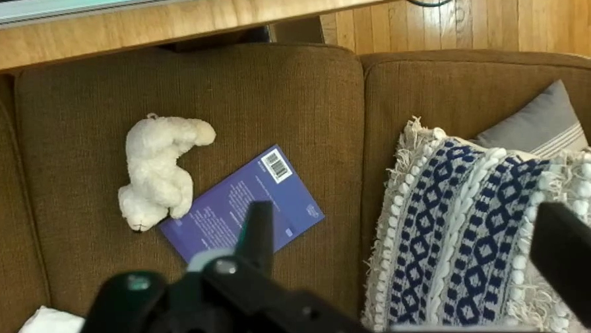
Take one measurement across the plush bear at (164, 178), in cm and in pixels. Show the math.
Actual size ≈ 16.0 cm
Endpoints: (158, 222), (173, 117)
Size in the image = √((173 − 158)² + (222 − 117)²) = 106 px
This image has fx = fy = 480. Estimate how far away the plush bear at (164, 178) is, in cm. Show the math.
Distance from the camera = focal length × actual size / size in the image = 480 × 16.0 / 106 = 72.5 cm
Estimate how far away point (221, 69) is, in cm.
76.0
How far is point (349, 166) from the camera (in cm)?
85.3
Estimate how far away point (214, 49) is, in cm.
77.3
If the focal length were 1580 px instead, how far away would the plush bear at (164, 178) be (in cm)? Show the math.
Distance from the camera = focal length × actual size / size in the image = 1580 × 16.0 / 106 = 238.5 cm
